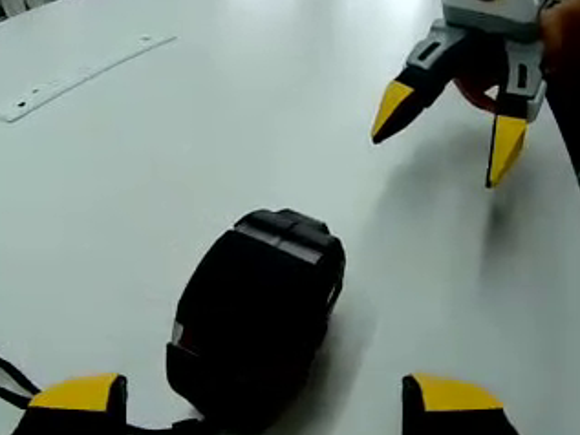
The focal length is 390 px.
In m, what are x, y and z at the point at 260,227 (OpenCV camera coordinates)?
(-0.010, 0.003, 0.133)

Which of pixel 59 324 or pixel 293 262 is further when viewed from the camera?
pixel 59 324

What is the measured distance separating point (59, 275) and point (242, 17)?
57.9 centimetres

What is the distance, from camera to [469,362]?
18.6 cm

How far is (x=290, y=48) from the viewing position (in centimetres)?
50.7

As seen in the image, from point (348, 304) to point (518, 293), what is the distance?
0.398 feet

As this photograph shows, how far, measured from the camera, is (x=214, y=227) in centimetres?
24.4

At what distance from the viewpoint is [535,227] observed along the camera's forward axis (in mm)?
273

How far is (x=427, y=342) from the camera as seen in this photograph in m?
0.195

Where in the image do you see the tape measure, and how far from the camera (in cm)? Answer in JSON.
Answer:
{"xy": [257, 306], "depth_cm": 11.7}

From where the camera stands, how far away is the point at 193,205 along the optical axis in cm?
25.6

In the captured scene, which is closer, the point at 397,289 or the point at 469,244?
the point at 397,289

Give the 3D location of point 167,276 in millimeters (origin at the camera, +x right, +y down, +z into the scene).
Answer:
(-70, 34, 212)

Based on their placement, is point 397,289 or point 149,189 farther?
point 149,189

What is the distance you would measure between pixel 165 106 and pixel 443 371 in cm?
32.8

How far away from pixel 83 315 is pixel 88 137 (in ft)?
0.613

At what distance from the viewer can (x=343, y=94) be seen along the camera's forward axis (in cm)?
40.7

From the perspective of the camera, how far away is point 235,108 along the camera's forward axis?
1.181 ft
